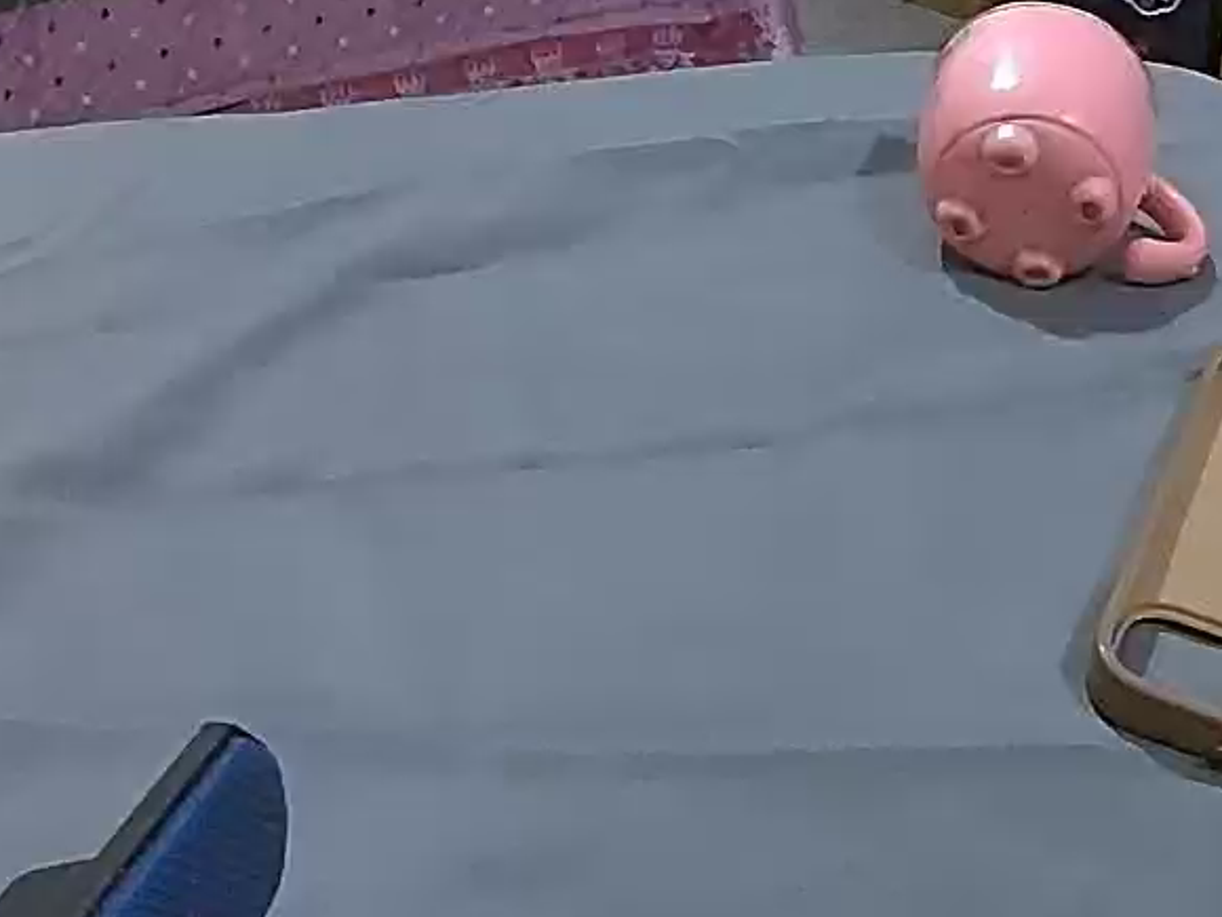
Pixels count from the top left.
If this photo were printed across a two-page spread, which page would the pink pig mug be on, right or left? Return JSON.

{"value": "right"}

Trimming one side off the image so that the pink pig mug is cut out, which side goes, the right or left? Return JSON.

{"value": "right"}

